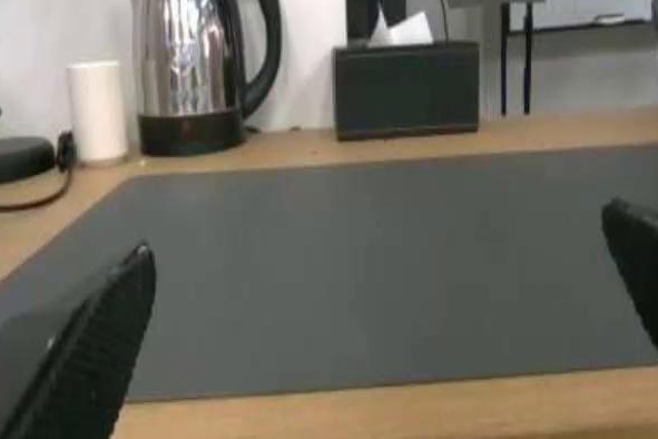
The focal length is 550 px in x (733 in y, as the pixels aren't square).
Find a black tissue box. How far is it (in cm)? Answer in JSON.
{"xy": [403, 90], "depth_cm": 73.9}
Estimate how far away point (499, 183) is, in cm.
52.0
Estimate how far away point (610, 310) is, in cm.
28.9
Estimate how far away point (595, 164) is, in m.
0.572
